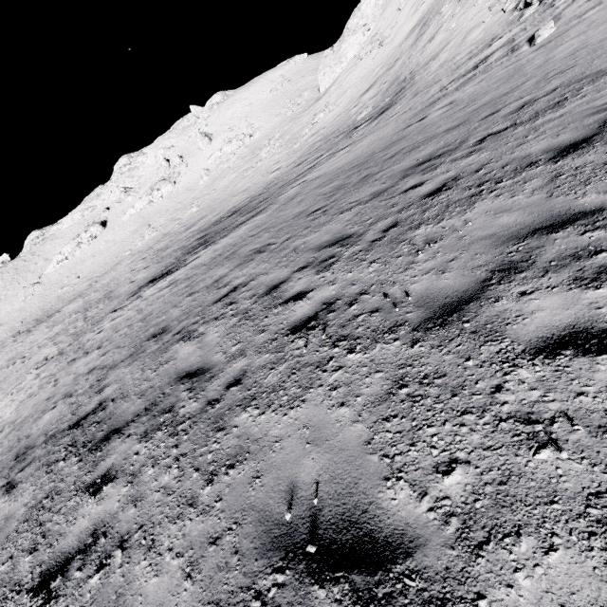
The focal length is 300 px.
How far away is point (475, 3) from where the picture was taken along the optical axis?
20.8m

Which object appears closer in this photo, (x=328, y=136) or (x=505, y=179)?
(x=505, y=179)

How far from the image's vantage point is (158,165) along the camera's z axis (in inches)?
2384

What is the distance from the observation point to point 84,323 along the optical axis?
24.8 meters

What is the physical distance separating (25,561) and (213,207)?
38416 mm

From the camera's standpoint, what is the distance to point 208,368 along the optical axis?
5.39 meters

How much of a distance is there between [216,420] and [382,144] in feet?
48.3

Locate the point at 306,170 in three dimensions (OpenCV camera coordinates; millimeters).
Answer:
(251, -10078, 22953)

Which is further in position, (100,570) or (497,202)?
(497,202)

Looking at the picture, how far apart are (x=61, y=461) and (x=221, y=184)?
1713 inches

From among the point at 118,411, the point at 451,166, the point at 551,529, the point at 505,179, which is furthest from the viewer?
the point at 451,166

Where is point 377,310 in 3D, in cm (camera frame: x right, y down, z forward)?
(99, 10, 411)

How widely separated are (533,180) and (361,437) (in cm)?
476

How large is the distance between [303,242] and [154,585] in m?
7.13

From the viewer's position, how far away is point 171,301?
11906 millimetres

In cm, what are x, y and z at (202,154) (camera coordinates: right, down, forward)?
(-1773, -2622, 5328)

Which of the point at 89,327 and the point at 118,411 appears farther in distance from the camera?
the point at 89,327

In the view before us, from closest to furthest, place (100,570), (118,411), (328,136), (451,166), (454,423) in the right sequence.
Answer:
(454,423) < (100,570) < (118,411) < (451,166) < (328,136)

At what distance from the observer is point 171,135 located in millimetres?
63969

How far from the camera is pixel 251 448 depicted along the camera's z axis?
327 centimetres

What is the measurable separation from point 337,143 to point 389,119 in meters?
5.63

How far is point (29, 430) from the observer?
29.4 feet

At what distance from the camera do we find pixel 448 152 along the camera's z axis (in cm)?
817
